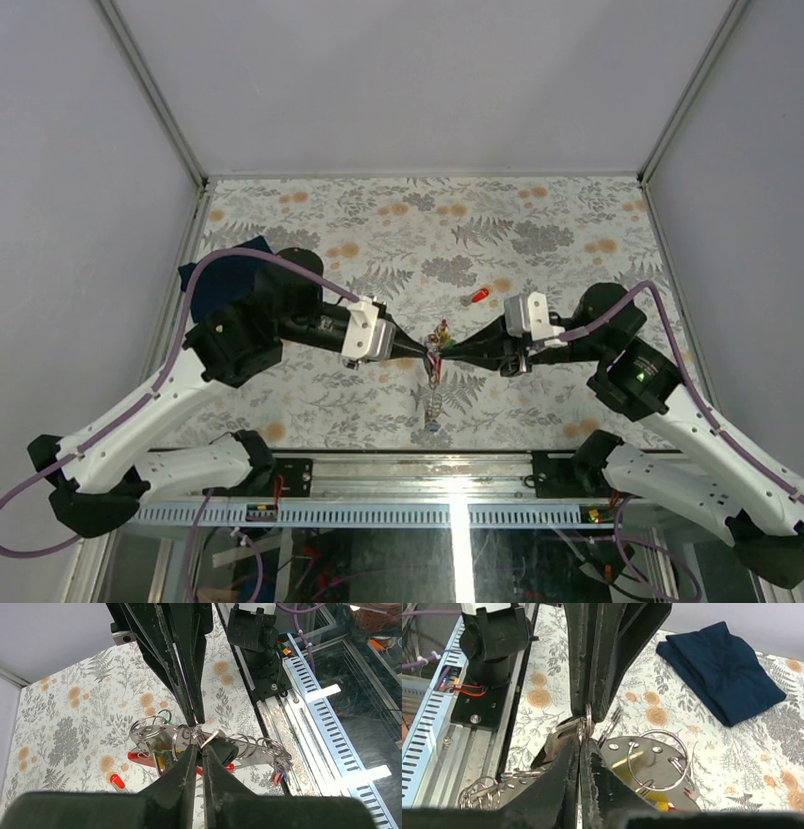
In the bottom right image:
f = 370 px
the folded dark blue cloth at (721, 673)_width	20.8 centimeters.
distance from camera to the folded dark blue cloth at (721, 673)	69.7 centimeters.
